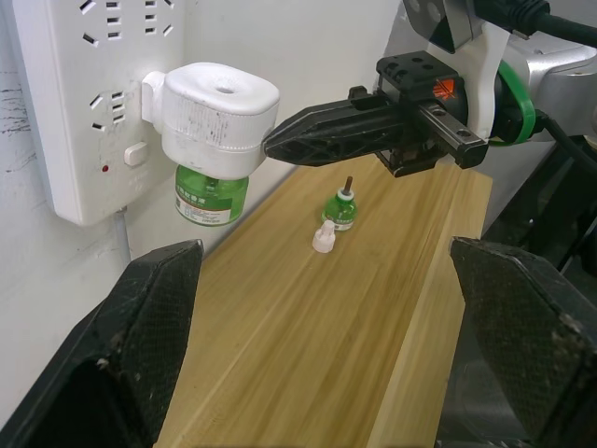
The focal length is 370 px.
(1) Should a gripper that must stay clear of the green liquid bottle near 210,195 avoid moving left from the small white cap near 324,238, as seen by the camera?
Solution: Yes
(2) If tape were laid horizontally from the left edge of the picture, which would it reach only using more tape, the green liquid bottle near 210,195 or the small white cap near 324,238?
Solution: The small white cap
